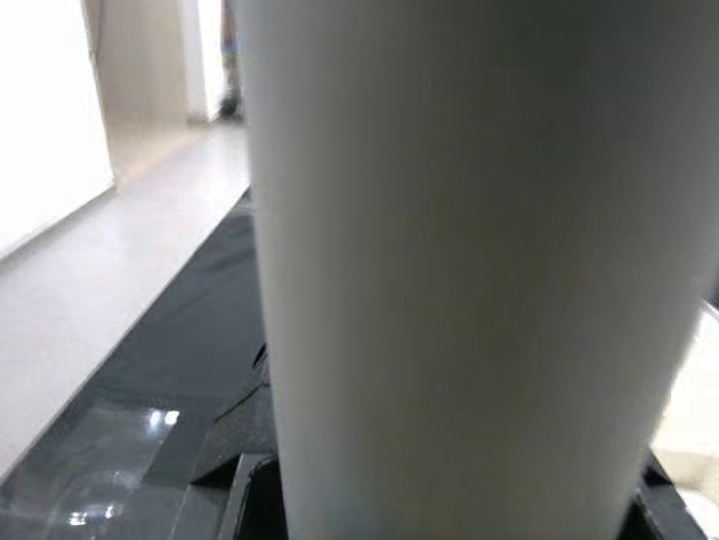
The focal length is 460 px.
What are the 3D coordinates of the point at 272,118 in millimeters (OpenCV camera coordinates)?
(-8, -15, 45)

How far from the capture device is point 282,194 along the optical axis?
47mm

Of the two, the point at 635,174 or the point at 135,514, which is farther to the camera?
the point at 135,514

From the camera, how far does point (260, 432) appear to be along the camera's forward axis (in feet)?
0.214

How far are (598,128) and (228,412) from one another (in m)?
0.064

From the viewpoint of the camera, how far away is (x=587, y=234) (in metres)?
0.040

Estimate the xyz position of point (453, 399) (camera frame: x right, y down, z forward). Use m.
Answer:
(0.010, 0.013, 0.048)

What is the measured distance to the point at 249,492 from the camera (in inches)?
2.38

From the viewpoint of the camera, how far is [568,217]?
4.0 cm

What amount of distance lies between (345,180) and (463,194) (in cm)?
1.1

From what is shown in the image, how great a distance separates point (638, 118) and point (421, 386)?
0.031 m

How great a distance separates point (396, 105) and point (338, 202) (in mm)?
10

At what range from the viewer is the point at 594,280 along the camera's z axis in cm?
4.2

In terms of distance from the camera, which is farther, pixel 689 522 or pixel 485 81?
pixel 689 522

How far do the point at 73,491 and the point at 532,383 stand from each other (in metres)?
0.309

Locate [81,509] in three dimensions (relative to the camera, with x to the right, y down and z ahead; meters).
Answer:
(-0.154, 0.133, 0.260)

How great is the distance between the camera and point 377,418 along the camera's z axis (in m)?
0.051

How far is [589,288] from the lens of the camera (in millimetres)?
43

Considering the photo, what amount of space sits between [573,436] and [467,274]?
0.024 meters

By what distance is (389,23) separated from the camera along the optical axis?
36 millimetres

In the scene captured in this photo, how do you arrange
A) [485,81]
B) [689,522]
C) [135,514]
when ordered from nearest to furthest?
[485,81], [689,522], [135,514]

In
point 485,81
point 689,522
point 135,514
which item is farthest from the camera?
point 135,514
